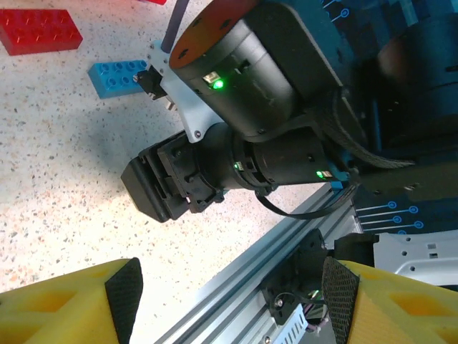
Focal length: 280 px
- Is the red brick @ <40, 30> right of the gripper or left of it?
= left
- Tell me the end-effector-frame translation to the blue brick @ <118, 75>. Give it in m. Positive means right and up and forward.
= (-0.124, 0.029, 0.241)
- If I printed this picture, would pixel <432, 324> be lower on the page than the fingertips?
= yes
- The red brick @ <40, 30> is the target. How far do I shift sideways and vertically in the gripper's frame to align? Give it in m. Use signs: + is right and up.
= (-0.176, 0.073)
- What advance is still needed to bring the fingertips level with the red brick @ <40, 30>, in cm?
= 21.0
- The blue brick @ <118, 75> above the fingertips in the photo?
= yes
